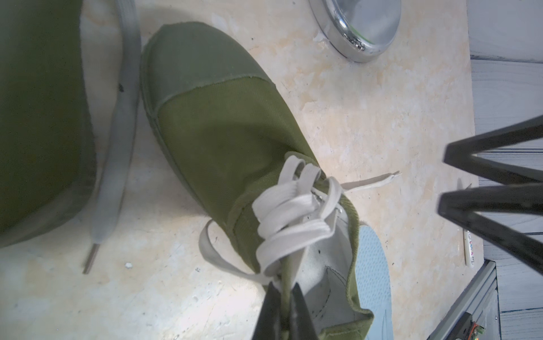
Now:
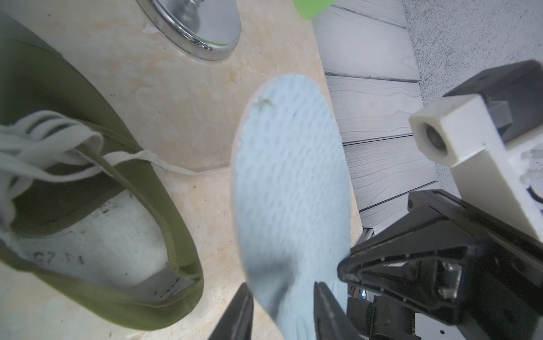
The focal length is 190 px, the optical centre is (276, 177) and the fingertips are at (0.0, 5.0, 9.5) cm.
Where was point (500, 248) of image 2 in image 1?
out of view
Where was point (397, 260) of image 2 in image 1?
out of view
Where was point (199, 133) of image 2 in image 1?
[346, 147]
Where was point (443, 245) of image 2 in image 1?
out of view
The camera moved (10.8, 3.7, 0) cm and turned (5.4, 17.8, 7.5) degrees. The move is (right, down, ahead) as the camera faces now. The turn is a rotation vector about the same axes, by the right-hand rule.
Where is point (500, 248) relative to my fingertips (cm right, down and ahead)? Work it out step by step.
In image 1: out of view, so can't triangulate
Estimated depth ≈ 10.2 cm
Right of the camera ≈ 12.1 cm
Down from the camera ≈ 3.5 cm
Offset = (right, down, depth) − fingertips = (12.1, 3.5, 10.2) − (0.0, 5.0, 9.5) = (12.1, -1.5, 0.7) cm
Would the fingertips close on that exact spot? no
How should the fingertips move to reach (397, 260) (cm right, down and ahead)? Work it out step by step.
In image 1: out of view, so can't triangulate
Estimated depth ≈ 12.2 cm
Right of the camera ≈ 7.8 cm
Down from the camera ≈ 4.9 cm
Offset = (right, down, depth) − fingertips = (7.8, 4.9, 12.2) − (0.0, 5.0, 9.5) = (7.8, -0.1, 2.7) cm
Would the fingertips close on that exact spot? no
